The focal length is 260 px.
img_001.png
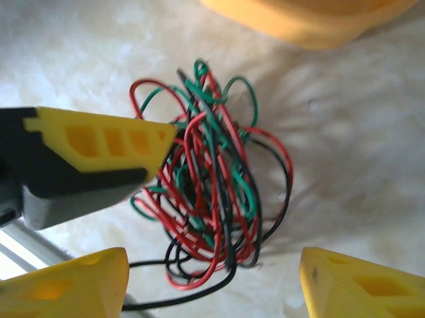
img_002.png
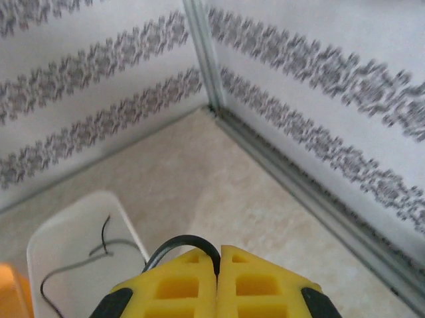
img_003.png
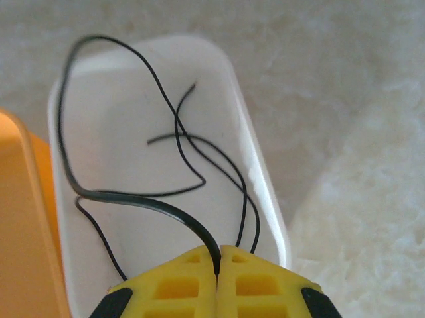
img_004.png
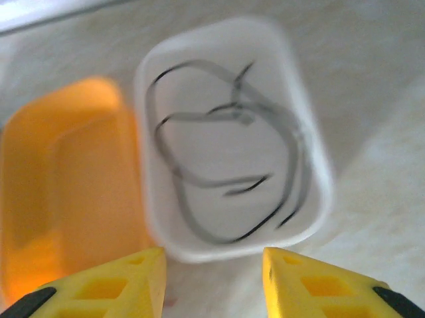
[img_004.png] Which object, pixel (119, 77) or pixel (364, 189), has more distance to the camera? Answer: Of pixel (119, 77) and pixel (364, 189), the more remote from the camera is pixel (119, 77).
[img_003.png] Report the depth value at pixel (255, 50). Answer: The scene depth at pixel (255, 50) is 12.0 in.
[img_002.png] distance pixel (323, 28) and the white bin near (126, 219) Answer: The 3D distance between pixel (323, 28) and the white bin near (126, 219) comes to 15.4 in.
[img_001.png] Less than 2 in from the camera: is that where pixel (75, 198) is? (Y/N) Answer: N.
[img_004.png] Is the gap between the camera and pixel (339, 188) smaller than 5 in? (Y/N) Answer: N.
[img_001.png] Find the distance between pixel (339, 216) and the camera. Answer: Pixel (339, 216) is at a depth of 7.7 in.
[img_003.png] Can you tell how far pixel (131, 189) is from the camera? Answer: The distance between the camera and pixel (131, 189) comes out to 10.4 in.
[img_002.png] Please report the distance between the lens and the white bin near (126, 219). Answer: From the lens, the white bin near (126, 219) is about 16.7 in away.
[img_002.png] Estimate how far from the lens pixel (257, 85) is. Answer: Pixel (257, 85) lies at roughly 20.4 in from the camera.
